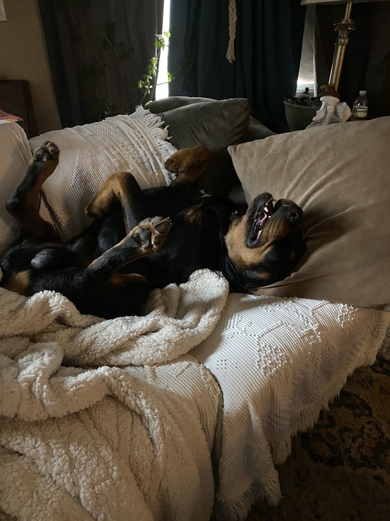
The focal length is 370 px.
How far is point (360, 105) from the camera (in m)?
2.195
